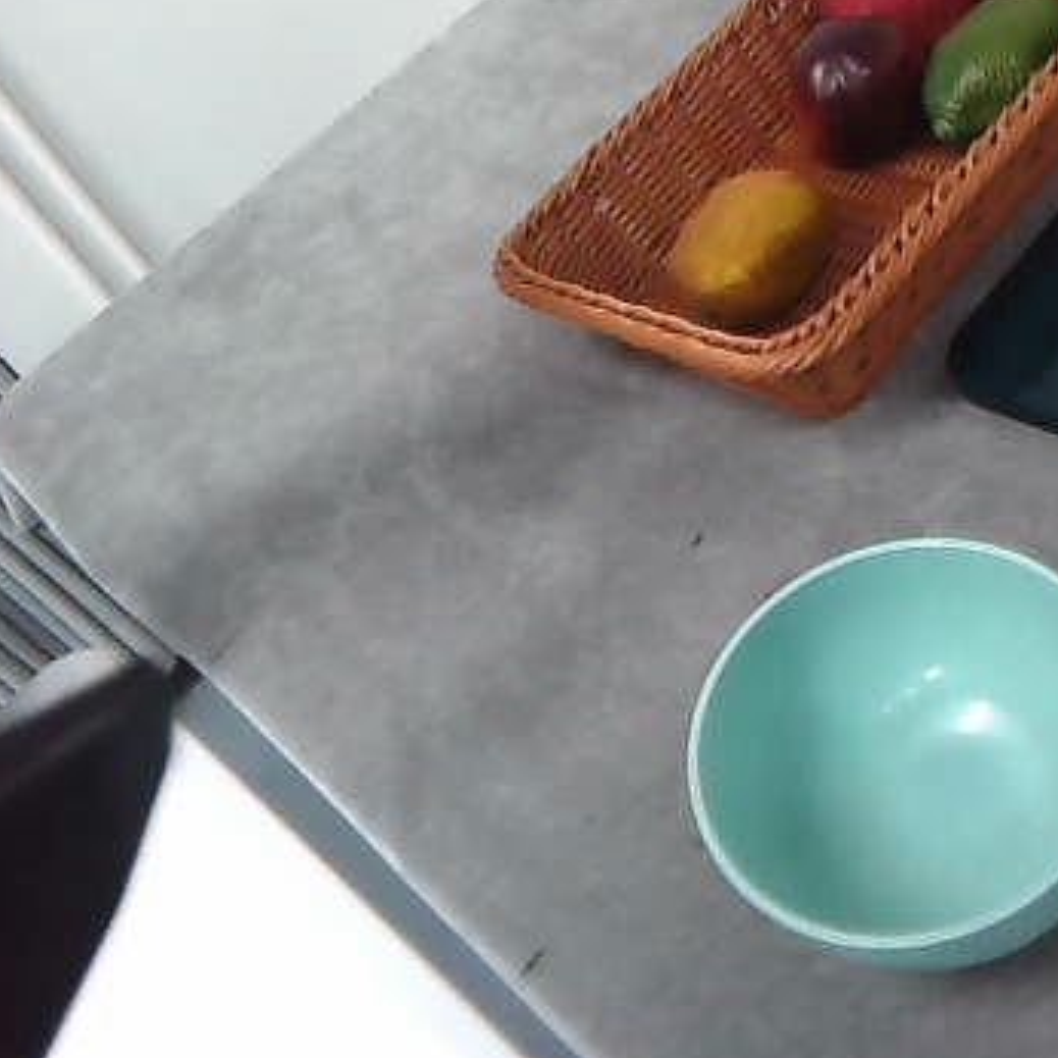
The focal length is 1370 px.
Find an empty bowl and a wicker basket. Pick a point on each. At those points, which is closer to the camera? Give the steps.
Empty bowl: pixel (912, 747), depth: about 40.4 cm
Wicker basket: pixel (851, 157), depth: about 61.6 cm
Comparison: 40.4 < 61.6
Answer: empty bowl
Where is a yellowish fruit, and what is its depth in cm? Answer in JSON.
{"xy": [744, 243], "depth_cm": 54.5}
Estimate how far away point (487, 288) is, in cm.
69.1
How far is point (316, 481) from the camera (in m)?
0.634
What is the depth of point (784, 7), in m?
0.655
